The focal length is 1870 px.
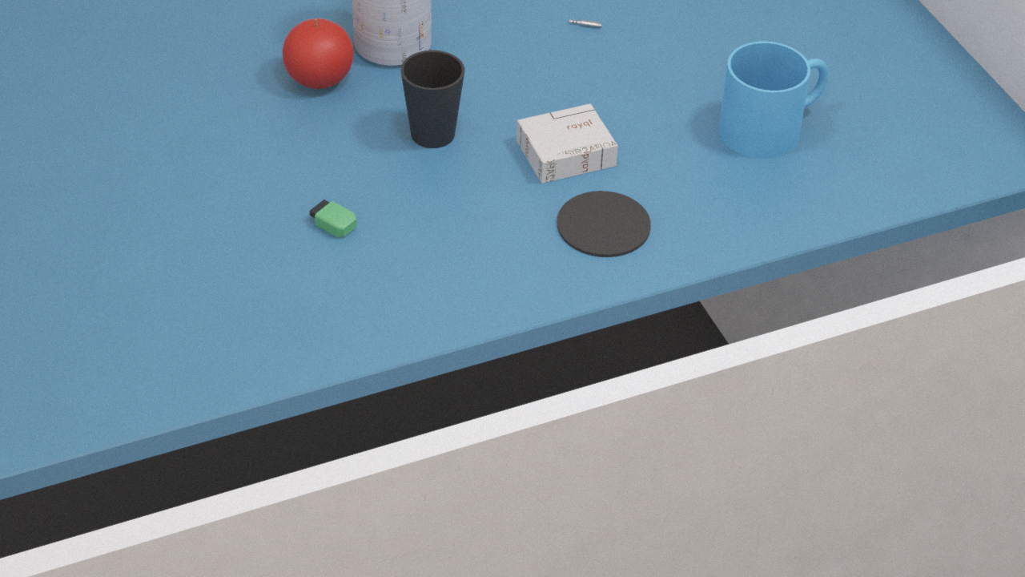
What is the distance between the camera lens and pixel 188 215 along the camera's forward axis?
1857 millimetres

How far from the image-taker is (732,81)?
1.903 meters

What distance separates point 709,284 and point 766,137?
0.197 m

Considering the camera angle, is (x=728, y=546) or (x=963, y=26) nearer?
(x=728, y=546)

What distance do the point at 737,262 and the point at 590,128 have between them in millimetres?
219

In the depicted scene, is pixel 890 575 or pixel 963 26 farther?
pixel 963 26

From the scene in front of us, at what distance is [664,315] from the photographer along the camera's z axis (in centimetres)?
296.3

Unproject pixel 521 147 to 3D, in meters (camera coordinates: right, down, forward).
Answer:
(0.010, -0.146, 1.940)

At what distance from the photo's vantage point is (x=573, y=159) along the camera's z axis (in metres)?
1.898

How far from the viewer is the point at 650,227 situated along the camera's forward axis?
185.8 cm

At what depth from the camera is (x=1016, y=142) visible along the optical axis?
1.974 m

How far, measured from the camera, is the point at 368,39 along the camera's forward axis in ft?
6.606

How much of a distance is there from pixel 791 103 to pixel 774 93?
2.7 centimetres

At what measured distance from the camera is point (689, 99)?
2.010 metres

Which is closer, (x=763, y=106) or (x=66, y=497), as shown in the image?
(x=763, y=106)

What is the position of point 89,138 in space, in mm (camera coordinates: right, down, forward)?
(-439, -156, 1938)

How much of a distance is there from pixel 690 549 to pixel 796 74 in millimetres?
680
